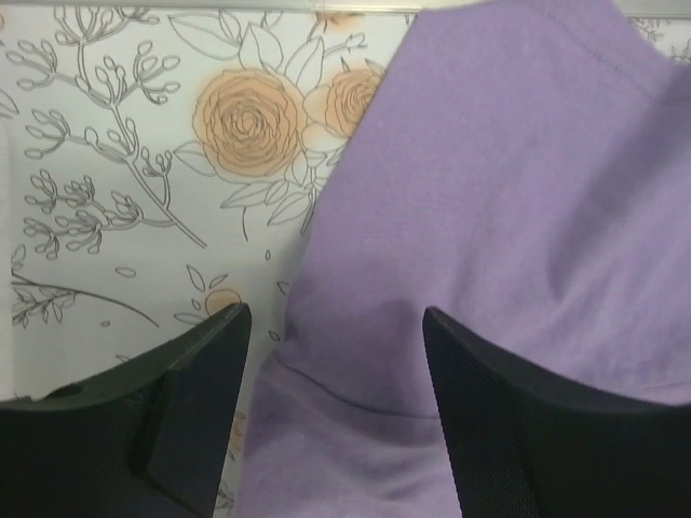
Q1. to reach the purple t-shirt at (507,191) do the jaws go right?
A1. yep

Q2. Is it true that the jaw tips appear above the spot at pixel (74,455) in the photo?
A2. yep

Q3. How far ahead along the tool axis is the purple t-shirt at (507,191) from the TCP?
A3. 4cm

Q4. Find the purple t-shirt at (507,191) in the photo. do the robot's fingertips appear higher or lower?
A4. lower

